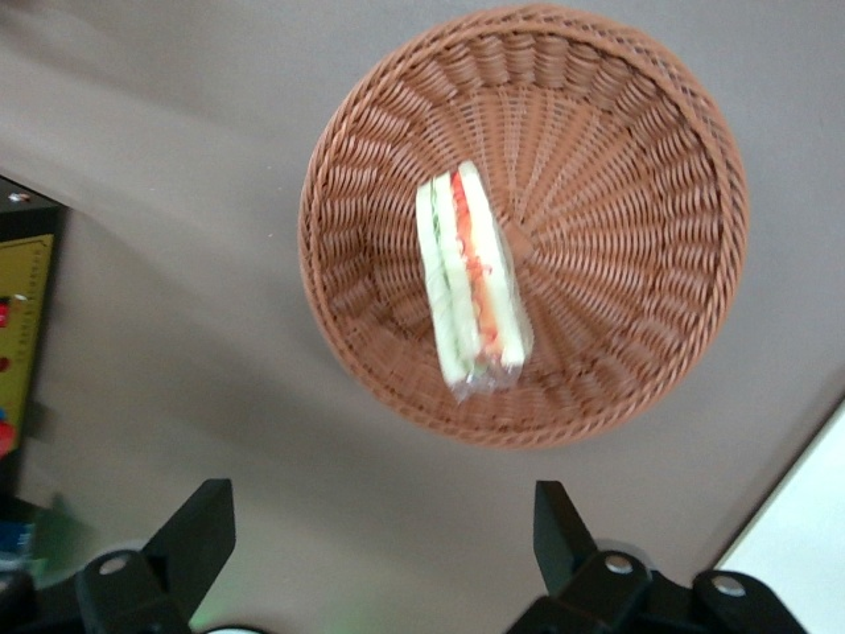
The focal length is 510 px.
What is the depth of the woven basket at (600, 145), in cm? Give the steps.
Actual size: about 28.9 cm
Opposite edges: (365, 385), (683, 66)
Size in the image = sqrt((683 - 365)^2 + (385 - 66)^2) = 450 px
Depth = focal length * actual size / size in the image = 510 * 28.9 / 450 = 32.8 cm
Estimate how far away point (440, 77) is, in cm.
33.4
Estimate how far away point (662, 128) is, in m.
0.323
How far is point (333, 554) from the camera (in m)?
0.510
